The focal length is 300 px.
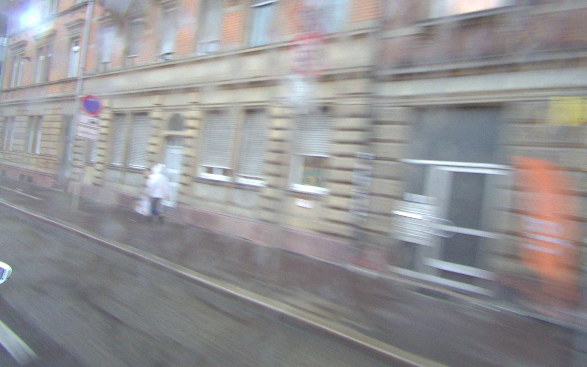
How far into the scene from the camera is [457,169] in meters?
5.72

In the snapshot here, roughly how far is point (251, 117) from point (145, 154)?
4930 millimetres

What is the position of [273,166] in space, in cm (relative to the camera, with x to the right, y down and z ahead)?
(-54, -60, 754)

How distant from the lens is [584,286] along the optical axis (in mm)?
4523

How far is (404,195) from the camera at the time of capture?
242 inches

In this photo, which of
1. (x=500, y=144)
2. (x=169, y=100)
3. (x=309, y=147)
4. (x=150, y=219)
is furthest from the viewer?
(x=169, y=100)

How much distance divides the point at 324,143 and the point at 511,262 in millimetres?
4256

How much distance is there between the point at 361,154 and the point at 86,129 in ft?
26.5

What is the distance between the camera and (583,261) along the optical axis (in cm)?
453

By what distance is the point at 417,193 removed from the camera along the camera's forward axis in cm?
603

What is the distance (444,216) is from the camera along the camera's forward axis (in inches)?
226

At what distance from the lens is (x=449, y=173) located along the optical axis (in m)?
5.76

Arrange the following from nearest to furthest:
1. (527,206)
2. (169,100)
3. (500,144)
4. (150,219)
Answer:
1. (527,206)
2. (500,144)
3. (150,219)
4. (169,100)

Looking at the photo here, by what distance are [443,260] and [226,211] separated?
216 inches

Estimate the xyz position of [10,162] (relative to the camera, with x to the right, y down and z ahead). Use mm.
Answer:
(-16207, -1620, 17189)

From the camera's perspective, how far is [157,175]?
861cm

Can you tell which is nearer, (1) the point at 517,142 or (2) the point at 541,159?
(2) the point at 541,159

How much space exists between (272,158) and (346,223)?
2.44 m

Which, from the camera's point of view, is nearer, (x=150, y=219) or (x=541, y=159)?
(x=541, y=159)

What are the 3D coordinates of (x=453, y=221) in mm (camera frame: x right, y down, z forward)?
(2994, 536, 5698)

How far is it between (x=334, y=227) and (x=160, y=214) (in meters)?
5.03

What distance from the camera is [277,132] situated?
24.8 ft

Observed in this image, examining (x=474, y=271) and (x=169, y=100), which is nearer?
(x=474, y=271)
